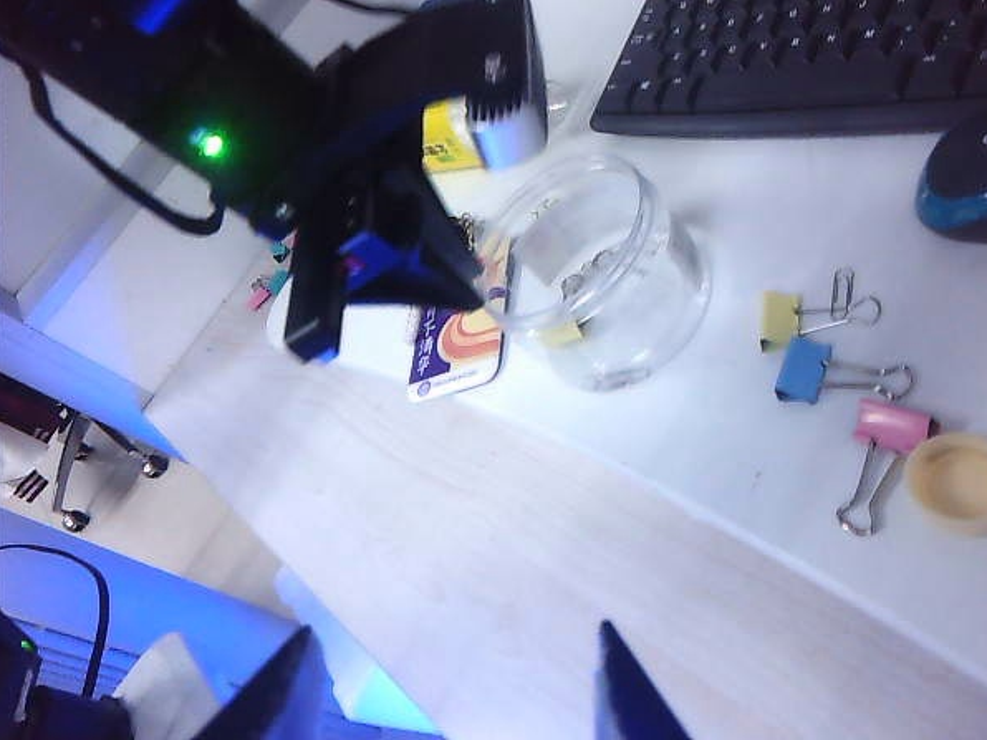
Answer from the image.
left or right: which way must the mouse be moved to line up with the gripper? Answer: Left
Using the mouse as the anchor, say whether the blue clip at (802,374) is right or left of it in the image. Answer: Left
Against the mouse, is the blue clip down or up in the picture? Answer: Down
